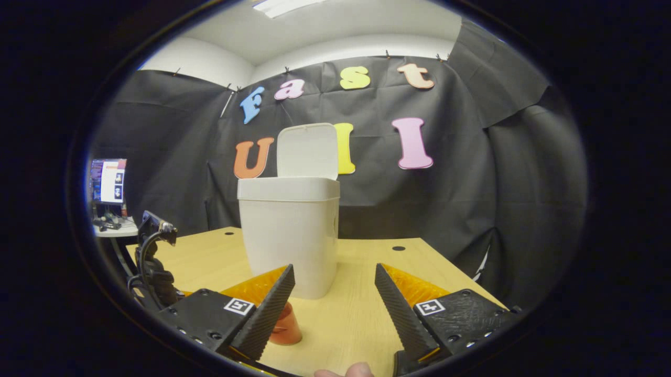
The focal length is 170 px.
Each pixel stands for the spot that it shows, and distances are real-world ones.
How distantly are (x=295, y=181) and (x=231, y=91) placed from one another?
5.538 ft

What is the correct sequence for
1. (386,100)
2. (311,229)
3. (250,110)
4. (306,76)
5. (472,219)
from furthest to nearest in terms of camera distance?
(250,110) > (306,76) > (386,100) > (472,219) > (311,229)

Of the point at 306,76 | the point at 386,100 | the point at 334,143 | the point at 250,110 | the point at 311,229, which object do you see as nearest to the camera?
the point at 311,229

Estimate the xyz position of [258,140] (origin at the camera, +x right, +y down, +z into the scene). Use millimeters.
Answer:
(-521, -405, 943)

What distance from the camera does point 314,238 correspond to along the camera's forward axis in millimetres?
292

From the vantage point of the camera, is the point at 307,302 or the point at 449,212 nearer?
the point at 307,302

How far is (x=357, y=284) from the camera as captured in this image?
1.235 ft

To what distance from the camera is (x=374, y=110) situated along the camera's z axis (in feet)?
2.540

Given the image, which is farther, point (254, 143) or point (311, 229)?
point (254, 143)

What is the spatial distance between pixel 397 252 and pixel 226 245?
0.726 meters

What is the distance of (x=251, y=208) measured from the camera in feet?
0.956

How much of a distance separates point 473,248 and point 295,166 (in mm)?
929

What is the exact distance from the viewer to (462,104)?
58.9 cm

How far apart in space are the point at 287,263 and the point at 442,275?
1.335 ft

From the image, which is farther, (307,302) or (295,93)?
(295,93)

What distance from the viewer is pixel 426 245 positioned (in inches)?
23.97

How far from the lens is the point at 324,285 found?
0.322 m

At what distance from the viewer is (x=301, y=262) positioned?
0.957 ft

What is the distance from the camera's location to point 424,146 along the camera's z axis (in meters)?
0.675

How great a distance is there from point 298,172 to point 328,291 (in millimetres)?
382

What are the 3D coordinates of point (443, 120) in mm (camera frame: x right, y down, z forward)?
(530, -427, 636)

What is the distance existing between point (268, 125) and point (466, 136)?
116.8cm

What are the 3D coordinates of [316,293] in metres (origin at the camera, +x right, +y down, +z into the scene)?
(-0.047, 0.246, 0.307)
